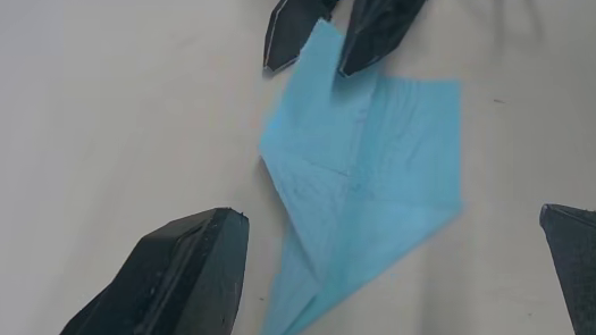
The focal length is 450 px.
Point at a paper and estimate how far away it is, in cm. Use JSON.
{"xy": [360, 149], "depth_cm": 21.1}
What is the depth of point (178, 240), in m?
0.074
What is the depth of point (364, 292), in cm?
17.6
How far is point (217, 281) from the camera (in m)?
0.078
